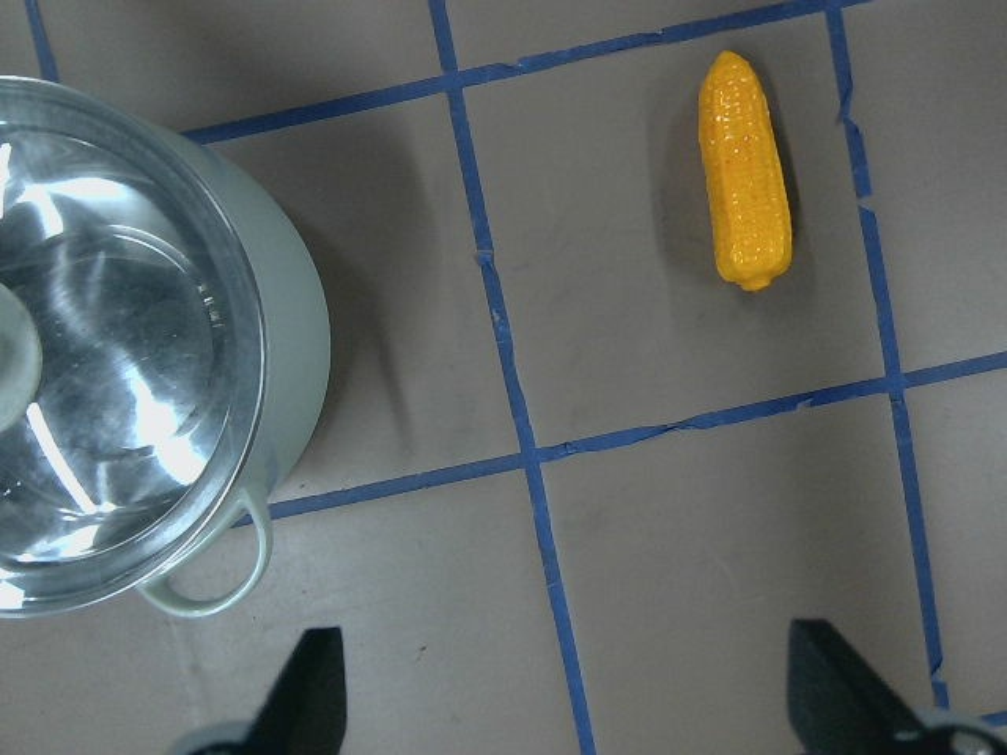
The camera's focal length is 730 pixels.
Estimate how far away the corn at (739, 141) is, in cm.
41.8
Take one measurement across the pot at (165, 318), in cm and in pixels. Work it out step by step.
Actual span ≈ 22.0 cm
Edge pixels: (165, 131), (165, 609)
Span in the image = 609 - 131 = 478 px
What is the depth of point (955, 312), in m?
0.454
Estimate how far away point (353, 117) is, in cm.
44.2
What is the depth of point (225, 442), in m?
0.327
